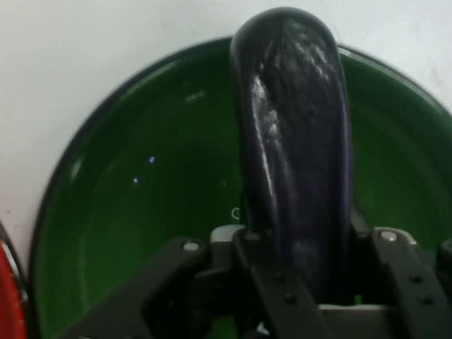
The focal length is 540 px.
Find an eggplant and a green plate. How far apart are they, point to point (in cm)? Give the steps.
Eggplant: pixel (295, 150), depth: about 15.5 cm
Green plate: pixel (143, 205), depth: about 28.1 cm
Gap across the image: about 6.7 cm
Depth gap = 28.1 - 15.5 = 12.6 cm
Total distance = sqrt(gap across the image^2 + depth gap^2) = sqrt(6.7^2 + 12.6^2) = 14.3 cm
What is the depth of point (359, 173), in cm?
28.4
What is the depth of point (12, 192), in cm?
28.9
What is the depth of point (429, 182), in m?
0.276
